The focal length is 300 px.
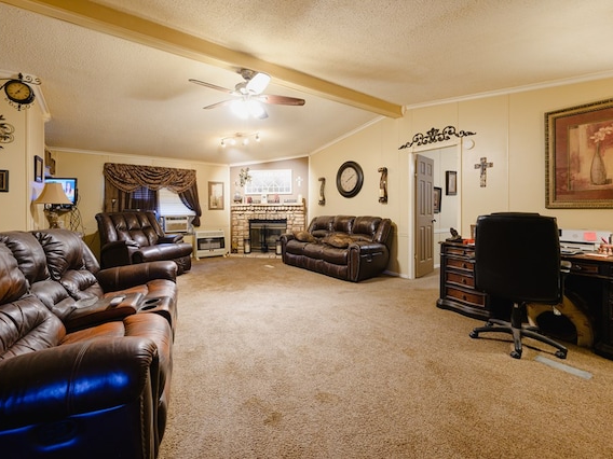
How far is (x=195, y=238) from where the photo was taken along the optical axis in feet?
23.0

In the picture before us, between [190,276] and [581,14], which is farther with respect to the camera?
[190,276]

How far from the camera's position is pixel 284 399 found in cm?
171

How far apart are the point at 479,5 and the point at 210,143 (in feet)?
16.0

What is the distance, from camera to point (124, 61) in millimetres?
2906

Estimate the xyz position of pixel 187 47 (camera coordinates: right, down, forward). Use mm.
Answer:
(-1035, -1575, 2587)

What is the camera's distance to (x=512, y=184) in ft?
11.9

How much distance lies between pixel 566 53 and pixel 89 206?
25.2 feet

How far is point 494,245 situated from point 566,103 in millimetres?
2184

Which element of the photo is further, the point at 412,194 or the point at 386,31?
the point at 412,194

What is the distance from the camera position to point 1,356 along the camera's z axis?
47.8 inches

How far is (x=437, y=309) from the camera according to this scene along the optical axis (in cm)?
329

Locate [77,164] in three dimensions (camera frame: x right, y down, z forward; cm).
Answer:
(-463, -131, 599)

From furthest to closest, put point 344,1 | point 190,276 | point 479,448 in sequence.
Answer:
point 190,276 > point 344,1 > point 479,448

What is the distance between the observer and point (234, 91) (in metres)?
3.20

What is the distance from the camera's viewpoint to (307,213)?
282 inches

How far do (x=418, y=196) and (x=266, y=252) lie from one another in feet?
13.4

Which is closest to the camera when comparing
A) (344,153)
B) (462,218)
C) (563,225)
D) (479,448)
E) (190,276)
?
(479,448)

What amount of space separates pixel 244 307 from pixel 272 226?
14.0ft

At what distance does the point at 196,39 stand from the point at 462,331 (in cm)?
350

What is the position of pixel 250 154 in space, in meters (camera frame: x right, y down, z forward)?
(-1.29, -1.74, 6.94)

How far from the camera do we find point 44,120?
163 inches

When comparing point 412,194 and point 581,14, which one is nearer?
point 581,14
